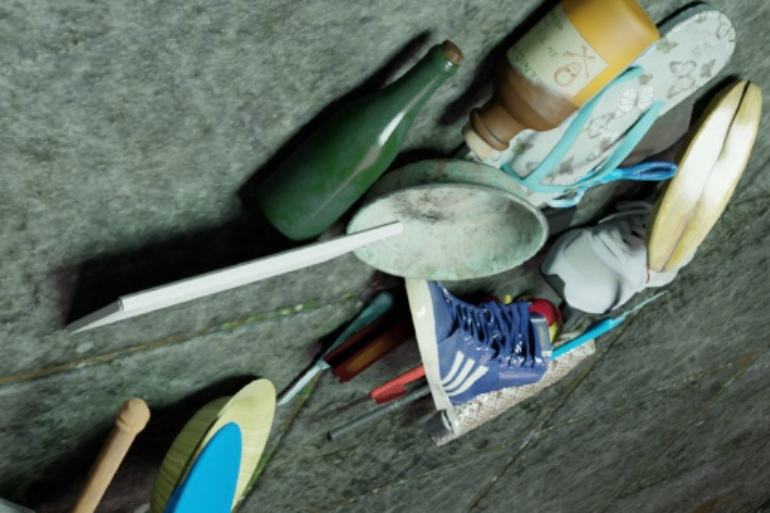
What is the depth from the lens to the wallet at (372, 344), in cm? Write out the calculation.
Edges: (339, 381), (409, 317)
Actual size across the line of sight ≈ 8.8 cm
Apparent size = √((409 − 339)² + (381 − 317)²) = 95 px
Focal length ≈ 1370 px
Depth = focal length × actual size / apparent size = 1370 × 8.8 / 95 = 126.9 cm
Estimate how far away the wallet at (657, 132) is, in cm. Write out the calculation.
Edges: (694, 96), (631, 164)
Actual size across the line of sight ≈ 8.1 cm
Apparent size = √((694 − 631)² + (164 − 96)²) = 93 px
Depth = focal length × actual size / apparent size = 1370 × 8.1 / 93 = 119.3 cm
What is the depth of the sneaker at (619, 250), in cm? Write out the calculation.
Edges: (540, 267), (656, 210)
Actual size across the line of sight ≈ 12.8 cm
Apparent size = √((656 − 540)² + (267 − 210)²) = 129 px
Depth = focal length × actual size / apparent size = 1370 × 12.8 / 129 = 135.9 cm
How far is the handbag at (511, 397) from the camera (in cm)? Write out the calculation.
Edges: (429, 432), (596, 351)
Actual size across the line of sight ≈ 19.9 cm
Apparent size = √((596 − 429)² + (432 − 351)²) = 186 px
Depth = focal length × actual size / apparent size = 1370 × 19.9 / 186 = 146.6 cm
